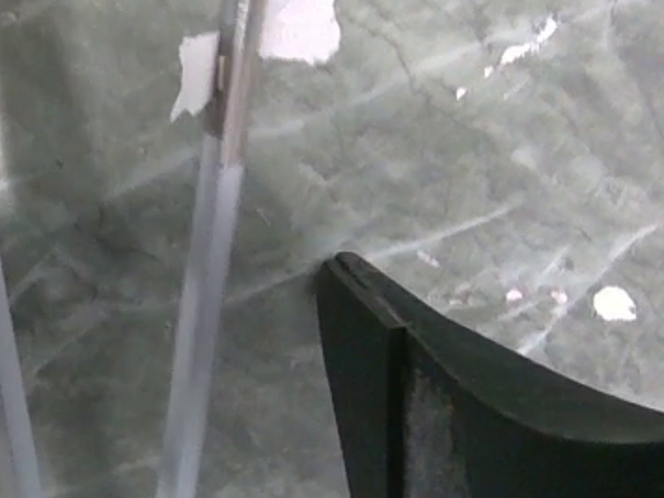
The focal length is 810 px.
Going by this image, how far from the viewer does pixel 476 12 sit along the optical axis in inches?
5.64

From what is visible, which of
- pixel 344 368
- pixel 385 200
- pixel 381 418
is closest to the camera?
pixel 381 418

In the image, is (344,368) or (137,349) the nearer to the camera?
(344,368)

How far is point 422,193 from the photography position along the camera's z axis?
0.503 ft

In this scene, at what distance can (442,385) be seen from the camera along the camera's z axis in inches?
3.48

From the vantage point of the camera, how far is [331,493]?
0.566 feet

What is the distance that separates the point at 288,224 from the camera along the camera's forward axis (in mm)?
152

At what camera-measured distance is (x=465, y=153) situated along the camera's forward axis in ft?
0.497

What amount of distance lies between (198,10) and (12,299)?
2.62 inches

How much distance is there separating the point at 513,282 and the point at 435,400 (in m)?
0.077

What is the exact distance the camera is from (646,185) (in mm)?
157

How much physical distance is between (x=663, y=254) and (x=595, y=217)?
1.5cm

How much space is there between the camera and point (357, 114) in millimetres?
147

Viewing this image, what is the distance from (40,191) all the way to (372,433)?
7.5cm

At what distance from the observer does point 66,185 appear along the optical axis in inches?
5.72

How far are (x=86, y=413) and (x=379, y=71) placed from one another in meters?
0.088

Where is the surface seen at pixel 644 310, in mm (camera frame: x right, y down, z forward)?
(57, 11, 166)

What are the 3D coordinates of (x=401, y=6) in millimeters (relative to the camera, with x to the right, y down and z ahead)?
(12, -42, 142)

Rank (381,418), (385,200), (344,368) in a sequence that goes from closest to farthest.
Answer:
1. (381,418)
2. (344,368)
3. (385,200)

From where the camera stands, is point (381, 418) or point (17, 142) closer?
point (381, 418)

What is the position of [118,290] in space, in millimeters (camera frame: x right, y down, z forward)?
(-41, 8, 153)

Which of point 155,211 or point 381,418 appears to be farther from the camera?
point 155,211
